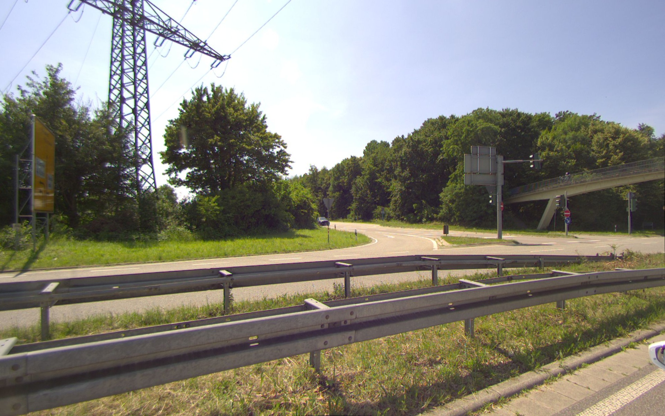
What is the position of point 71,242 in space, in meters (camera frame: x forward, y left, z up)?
(14.25, 11.00, -1.27)

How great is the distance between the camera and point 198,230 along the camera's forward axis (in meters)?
21.3

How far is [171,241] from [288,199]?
1729 centimetres

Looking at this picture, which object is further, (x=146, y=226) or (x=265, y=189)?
(x=265, y=189)

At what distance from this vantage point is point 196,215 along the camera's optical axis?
72.8ft

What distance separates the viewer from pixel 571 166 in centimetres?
5273

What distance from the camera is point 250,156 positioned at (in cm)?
2859

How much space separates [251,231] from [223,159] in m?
9.83

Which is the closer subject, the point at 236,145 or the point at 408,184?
the point at 236,145

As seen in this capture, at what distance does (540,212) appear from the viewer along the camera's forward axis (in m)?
47.7

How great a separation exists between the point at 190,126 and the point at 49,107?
801 cm

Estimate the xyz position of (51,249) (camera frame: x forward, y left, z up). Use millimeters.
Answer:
(12911, 10747, -1417)

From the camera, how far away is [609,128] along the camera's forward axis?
51459 mm

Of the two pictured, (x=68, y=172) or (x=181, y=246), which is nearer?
(x=181, y=246)

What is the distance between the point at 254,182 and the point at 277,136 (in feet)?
14.3

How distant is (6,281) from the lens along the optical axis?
8.41m

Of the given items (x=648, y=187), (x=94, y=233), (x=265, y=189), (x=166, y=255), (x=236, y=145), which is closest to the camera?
(x=166, y=255)

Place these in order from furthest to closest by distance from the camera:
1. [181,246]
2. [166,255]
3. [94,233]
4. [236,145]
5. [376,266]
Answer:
[236,145] > [94,233] > [181,246] > [166,255] > [376,266]

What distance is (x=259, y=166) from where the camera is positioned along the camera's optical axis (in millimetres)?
26157

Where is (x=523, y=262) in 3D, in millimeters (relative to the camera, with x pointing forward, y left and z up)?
(8753, -4840, -1277)

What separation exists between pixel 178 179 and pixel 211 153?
4.58 meters

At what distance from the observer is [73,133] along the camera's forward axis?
795 inches

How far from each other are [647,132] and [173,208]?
7714 centimetres
